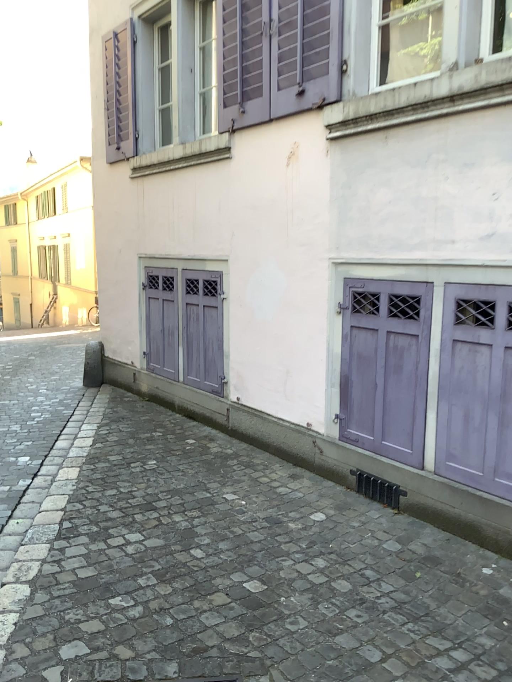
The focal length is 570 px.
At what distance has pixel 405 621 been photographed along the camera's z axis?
2.47 metres

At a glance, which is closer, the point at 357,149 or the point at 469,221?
the point at 469,221

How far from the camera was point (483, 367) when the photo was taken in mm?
3111

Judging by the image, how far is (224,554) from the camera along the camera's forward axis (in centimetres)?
292

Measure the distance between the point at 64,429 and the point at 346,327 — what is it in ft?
8.82

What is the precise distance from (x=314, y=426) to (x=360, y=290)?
3.59 feet

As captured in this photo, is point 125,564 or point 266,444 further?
point 266,444

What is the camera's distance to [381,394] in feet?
12.2

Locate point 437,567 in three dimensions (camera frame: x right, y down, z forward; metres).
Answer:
(0.93, 1.18, 2.93)

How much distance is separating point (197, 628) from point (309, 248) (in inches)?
103

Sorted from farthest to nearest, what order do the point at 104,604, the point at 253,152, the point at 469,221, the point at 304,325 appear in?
the point at 253,152, the point at 304,325, the point at 469,221, the point at 104,604

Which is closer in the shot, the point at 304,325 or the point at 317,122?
the point at 317,122

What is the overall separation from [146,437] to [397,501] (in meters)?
2.20

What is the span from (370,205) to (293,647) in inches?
100

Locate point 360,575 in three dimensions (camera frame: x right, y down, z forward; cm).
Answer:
(51, 118, 281)

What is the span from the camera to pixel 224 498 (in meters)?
3.66

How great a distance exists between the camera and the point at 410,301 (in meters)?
3.47

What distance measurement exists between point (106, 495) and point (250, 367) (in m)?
1.69

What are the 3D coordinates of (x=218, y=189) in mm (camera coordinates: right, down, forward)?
(-332, -1296, 4895)

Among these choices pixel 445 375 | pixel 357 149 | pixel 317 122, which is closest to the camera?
pixel 445 375

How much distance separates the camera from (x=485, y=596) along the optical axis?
8.86 ft

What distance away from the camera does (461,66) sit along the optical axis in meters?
3.08

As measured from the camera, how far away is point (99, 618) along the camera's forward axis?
7.53 feet
